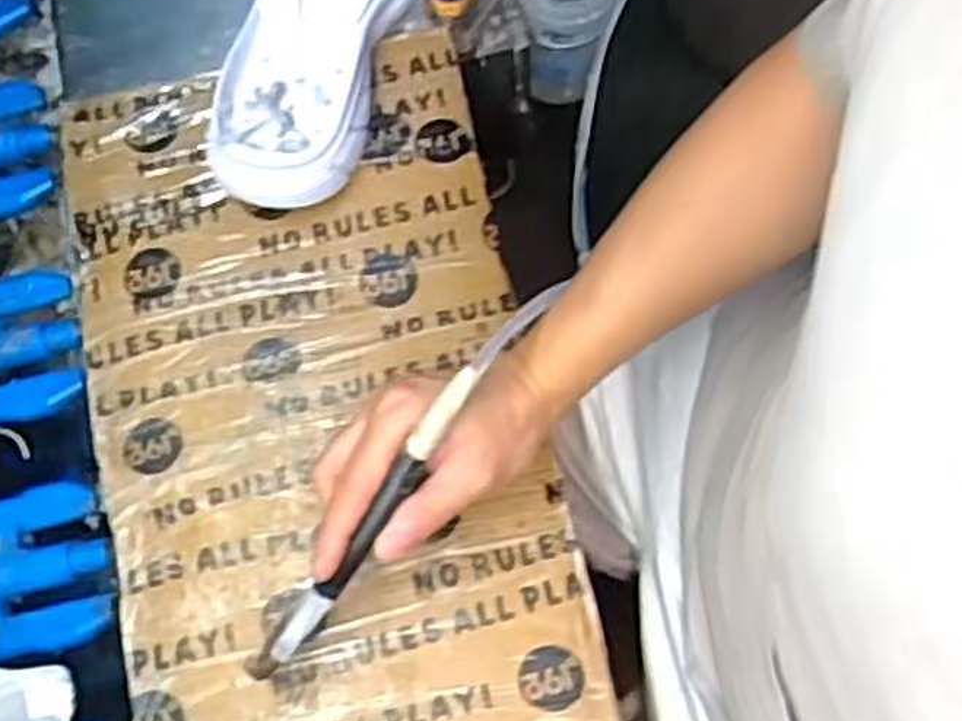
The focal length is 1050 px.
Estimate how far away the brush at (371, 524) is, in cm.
51.0
